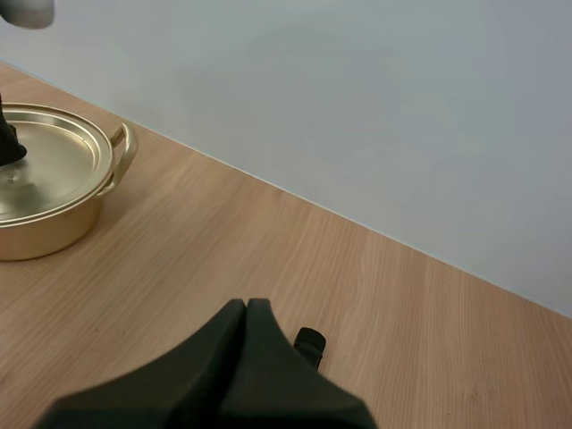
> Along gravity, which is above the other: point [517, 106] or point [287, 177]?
point [517, 106]
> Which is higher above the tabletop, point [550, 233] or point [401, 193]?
point [550, 233]
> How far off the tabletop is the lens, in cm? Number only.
30.2
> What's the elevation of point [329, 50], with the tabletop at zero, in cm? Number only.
18.9
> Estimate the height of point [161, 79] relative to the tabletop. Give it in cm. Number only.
8.2
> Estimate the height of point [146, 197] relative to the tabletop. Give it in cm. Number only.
0.0
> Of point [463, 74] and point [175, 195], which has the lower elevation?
point [175, 195]
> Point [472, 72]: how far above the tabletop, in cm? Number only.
21.9
